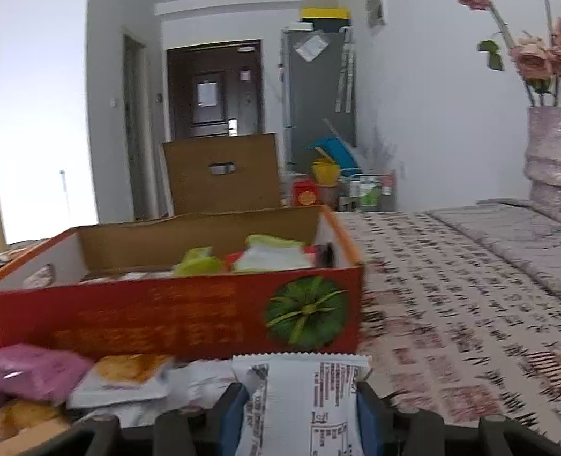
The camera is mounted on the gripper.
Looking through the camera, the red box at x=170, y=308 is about 0.27 metres away.
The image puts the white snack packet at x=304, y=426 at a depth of 0.11 metres.
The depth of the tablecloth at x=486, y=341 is 0.28 metres.
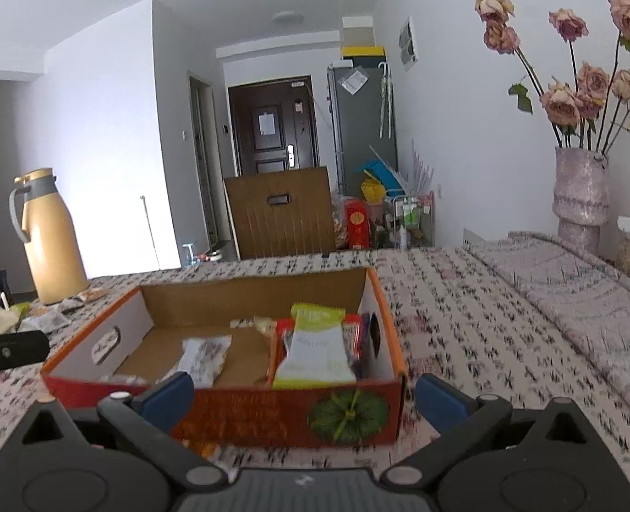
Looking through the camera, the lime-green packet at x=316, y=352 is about 0.24 metres away.
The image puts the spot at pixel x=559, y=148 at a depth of 0.53 metres.
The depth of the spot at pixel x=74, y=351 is 0.29 metres.
